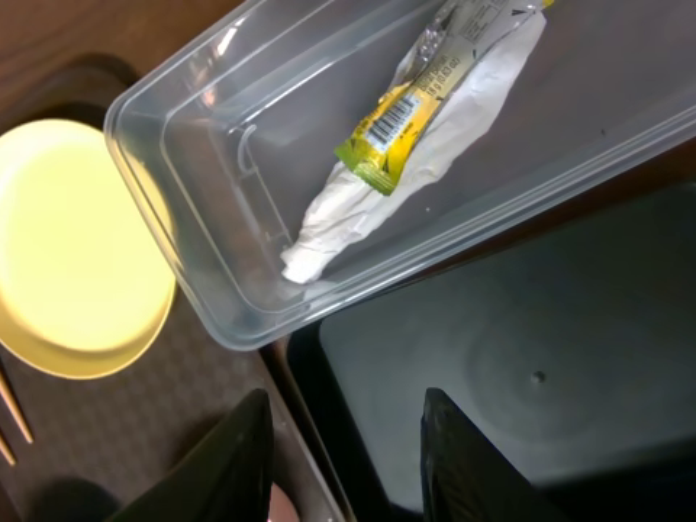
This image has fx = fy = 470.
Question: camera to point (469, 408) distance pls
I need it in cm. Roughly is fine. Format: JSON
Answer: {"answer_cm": 31}

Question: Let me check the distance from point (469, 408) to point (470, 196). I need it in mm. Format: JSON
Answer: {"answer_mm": 136}

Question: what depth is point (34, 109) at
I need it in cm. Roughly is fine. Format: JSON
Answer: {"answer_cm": 34}

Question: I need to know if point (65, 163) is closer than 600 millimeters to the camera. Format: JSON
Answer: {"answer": true}

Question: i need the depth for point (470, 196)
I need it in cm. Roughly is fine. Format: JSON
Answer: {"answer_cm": 29}

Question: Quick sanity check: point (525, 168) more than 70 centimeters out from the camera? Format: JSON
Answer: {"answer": false}

